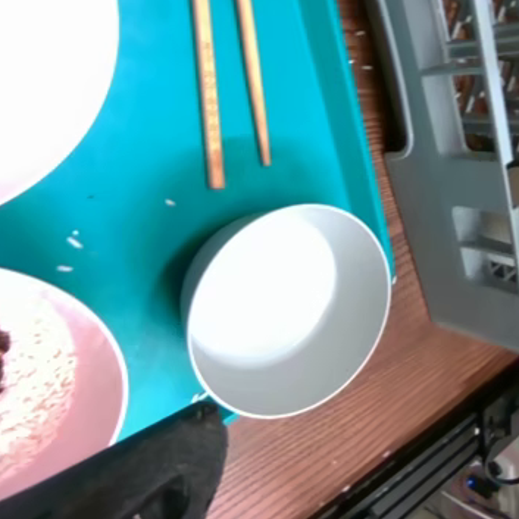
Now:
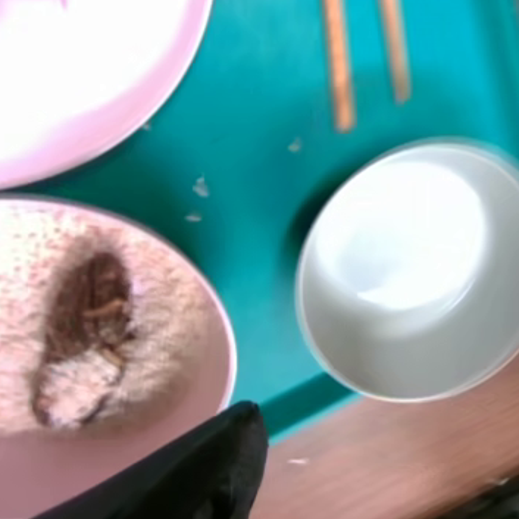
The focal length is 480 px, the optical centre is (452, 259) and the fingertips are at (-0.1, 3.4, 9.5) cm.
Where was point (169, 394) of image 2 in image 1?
[32, 446]
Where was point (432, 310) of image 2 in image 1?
[294, 340]
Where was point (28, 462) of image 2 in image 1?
out of view
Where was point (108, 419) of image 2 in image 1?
out of view
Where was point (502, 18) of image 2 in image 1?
[349, 104]
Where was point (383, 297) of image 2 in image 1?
[251, 333]
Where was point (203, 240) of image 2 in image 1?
[80, 287]
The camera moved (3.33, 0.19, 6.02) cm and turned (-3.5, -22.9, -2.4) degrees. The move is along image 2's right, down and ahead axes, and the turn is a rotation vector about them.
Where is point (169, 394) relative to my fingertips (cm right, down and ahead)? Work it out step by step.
Same point in image 1: (32, 446)
Lens distortion: small
Corrected for the turn = (32, 446) rotated by (3.5, 22.9, 2.4) degrees = (293, 368)
Shift in x = 293 - 169 = 124 px
Pixels from centre = 293 - 452 = -159 px
Depth = (focal length × move right - pixels from centre × move ahead) / shift = (480 × 3.33 - (-159) × 6.02) / 124 = (1598.4 - (-957.18)) / 124 = 2555.58 / 124 = 20.6 cm
Right of the camera ≈ -12.3 cm
Down from the camera ≈ 5.9 cm
Offset = (right, down, depth) - fingertips = (-12.3, 5.9, 20.6) - (-0.1, 3.4, 9.5) = (-12.2, 2.5, 11.1) cm
Would closing now pinch that exact spot? no
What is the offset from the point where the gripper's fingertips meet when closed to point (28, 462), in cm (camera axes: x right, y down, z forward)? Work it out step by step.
Same point in image 1: out of view, so can't triangulate
Depth by eye ≈ 18.4 cm
Right of the camera ≈ -16.5 cm
Down from the camera ≈ 7.9 cm
Offset = (right, down, depth) - fingertips = (-16.5, 7.9, 18.4) - (-0.1, 3.4, 9.5) = (-16.4, 4.5, 8.9) cm
Would closing now pinch that exact spot? no
